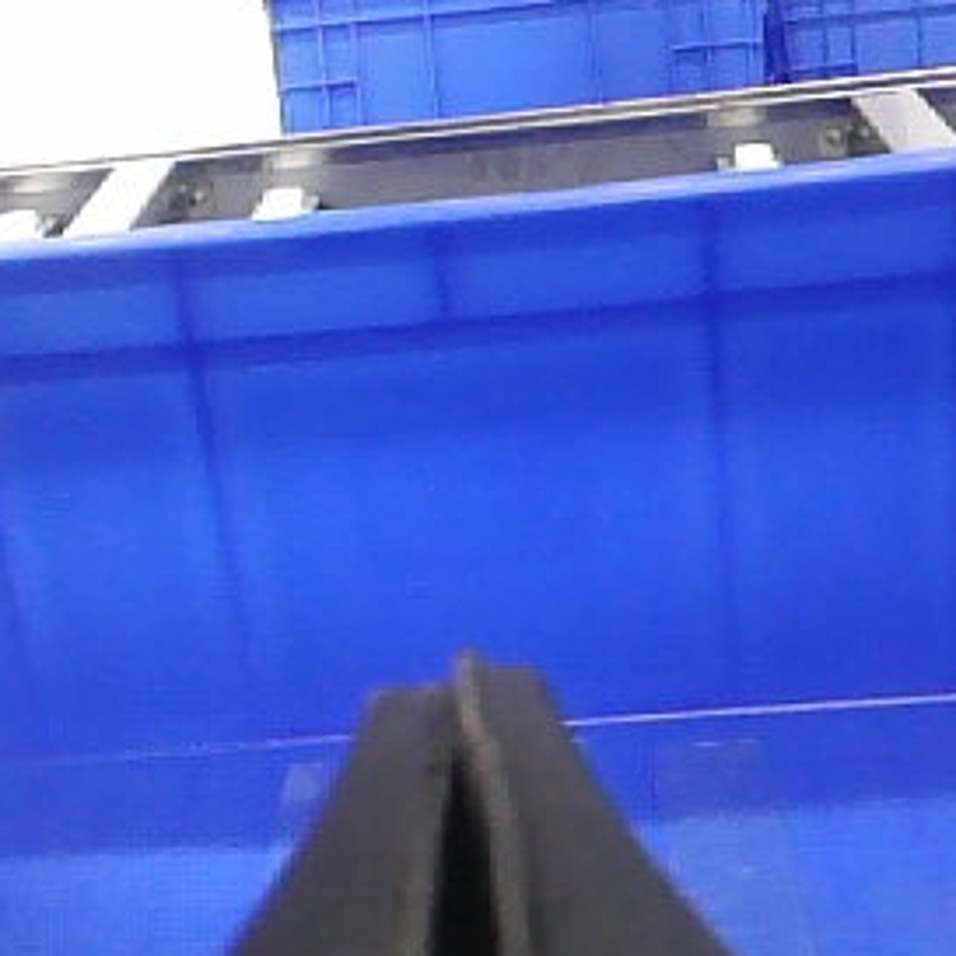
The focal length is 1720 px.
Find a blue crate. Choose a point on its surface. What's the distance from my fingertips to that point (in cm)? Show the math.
Where the fingertips would meet: at (467, 811), depth ~ 11.7 cm
Blue crate: at (656, 26), depth ~ 147.0 cm
Forward = object depth - fingertip depth = 147.0 - 11.7 = 135.3 cm
Right of the fingertips ~ 19.6 cm
Down from the fingertips ~ -29.8 cm
Straight-line distance = sqrt(forward**2 + right**2 + down**2) = sqrt(135.3**2 + 19.6**2 + (-29.8)**2) = 139.9 cm
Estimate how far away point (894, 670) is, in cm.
48.6
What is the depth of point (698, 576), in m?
0.48
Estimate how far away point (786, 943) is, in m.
0.41
